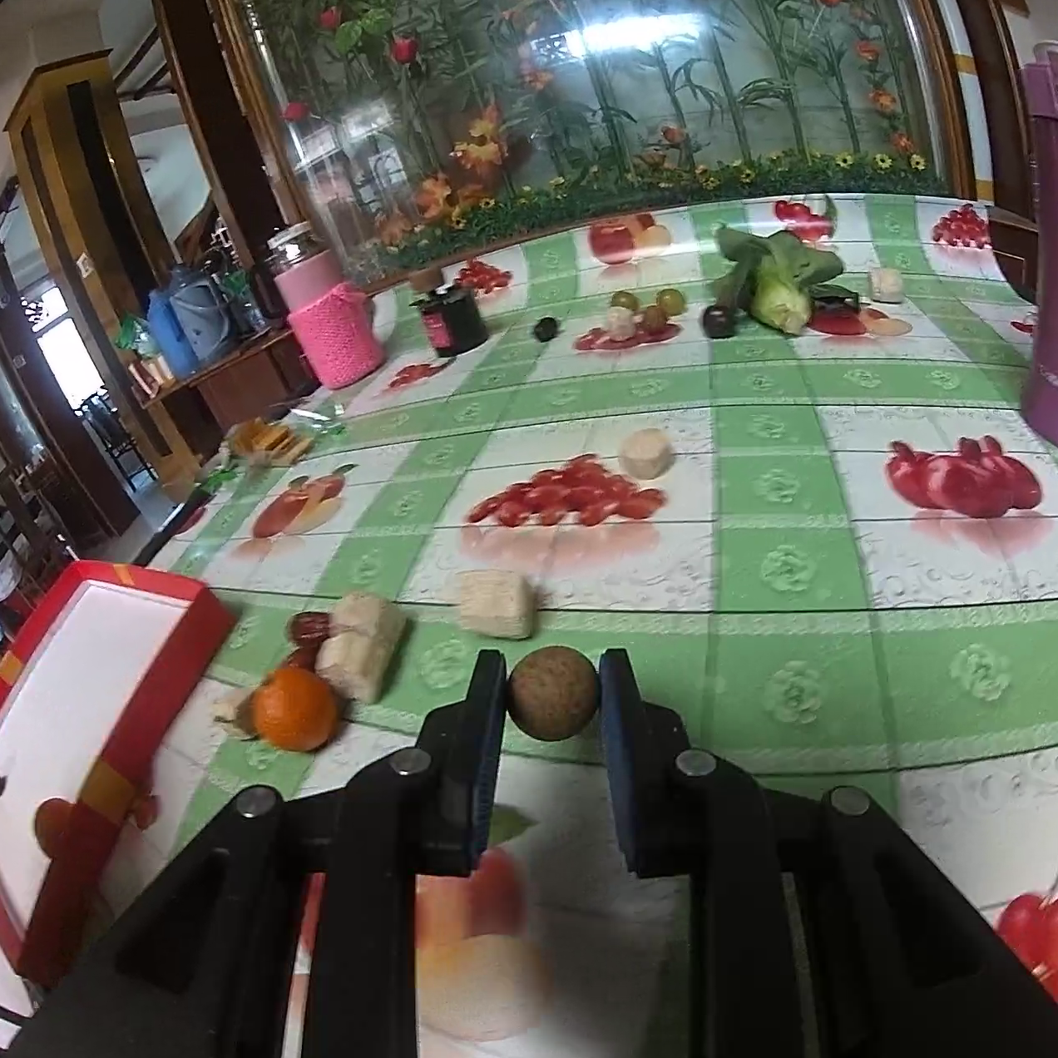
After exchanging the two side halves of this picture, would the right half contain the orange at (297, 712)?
yes
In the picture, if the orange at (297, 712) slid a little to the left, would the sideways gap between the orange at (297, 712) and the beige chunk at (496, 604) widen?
yes
